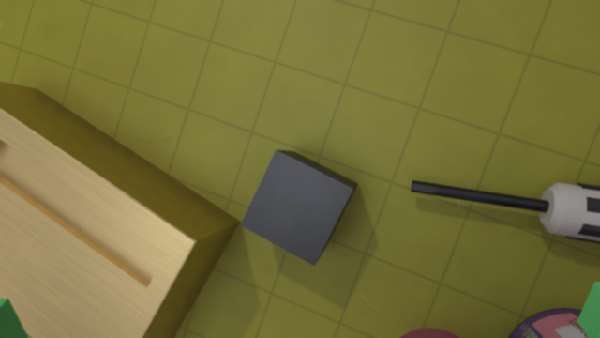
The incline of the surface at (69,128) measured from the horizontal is 90 deg.
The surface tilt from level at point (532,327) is 90 deg.
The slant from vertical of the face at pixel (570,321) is 0 deg.
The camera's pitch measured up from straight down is 12 deg.
